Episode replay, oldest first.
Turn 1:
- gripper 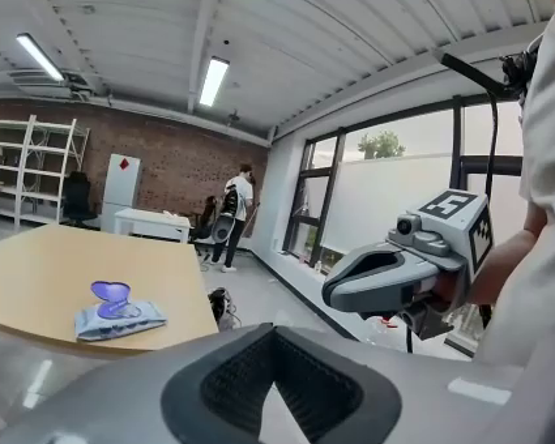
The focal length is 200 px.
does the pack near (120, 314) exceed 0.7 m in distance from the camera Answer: No.
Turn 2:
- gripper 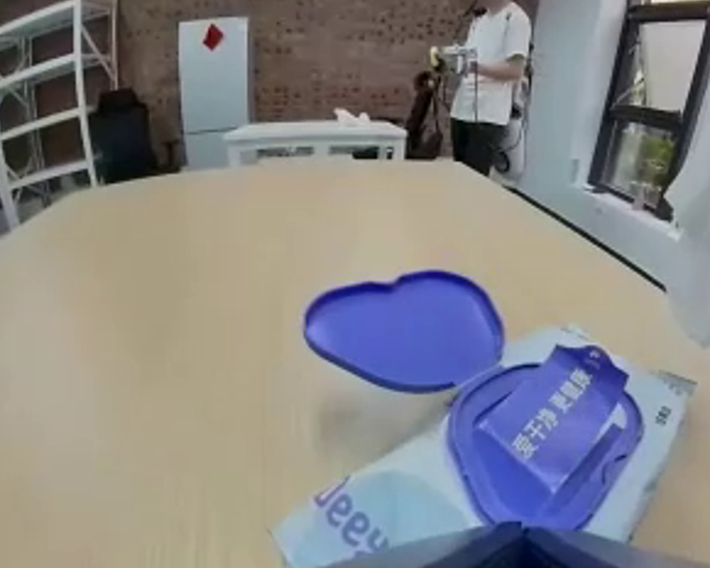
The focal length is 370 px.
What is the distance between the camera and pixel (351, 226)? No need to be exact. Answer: Approx. 0.5 m.
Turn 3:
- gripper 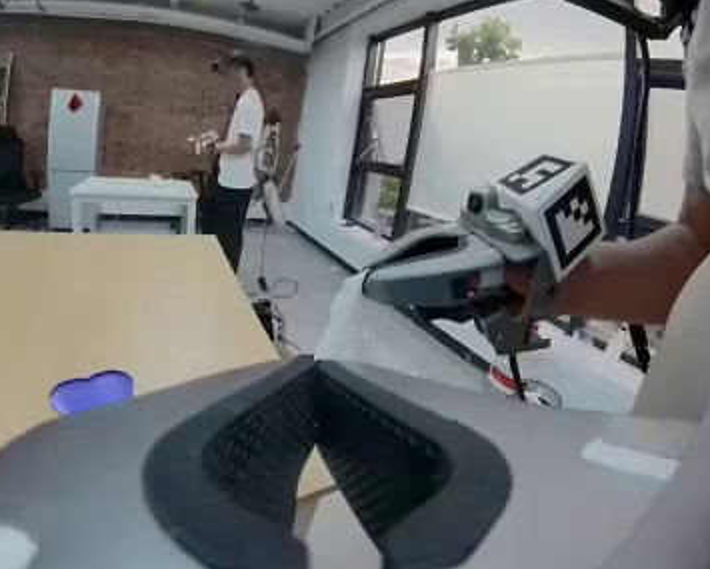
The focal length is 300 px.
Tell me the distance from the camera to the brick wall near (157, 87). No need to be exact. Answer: Approx. 2.7 m.
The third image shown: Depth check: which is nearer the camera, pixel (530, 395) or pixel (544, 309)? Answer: Pixel (544, 309).
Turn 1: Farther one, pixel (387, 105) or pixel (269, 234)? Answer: Pixel (269, 234).
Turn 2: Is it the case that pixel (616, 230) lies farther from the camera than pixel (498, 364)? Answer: Yes.
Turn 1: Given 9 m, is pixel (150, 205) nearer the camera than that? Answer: Yes.
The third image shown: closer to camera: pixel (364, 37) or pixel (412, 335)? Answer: Pixel (412, 335).
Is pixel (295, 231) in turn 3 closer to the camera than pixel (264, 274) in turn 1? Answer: No.
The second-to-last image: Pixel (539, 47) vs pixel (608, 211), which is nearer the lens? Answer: Pixel (608, 211).
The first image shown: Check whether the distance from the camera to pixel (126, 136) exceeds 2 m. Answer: Yes.
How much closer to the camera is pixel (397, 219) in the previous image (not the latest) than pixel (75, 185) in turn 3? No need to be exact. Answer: 1.7 m.
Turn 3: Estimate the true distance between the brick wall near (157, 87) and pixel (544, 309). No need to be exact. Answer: Approx. 4.3 m.
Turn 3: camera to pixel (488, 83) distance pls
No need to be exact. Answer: Approx. 1.9 m.
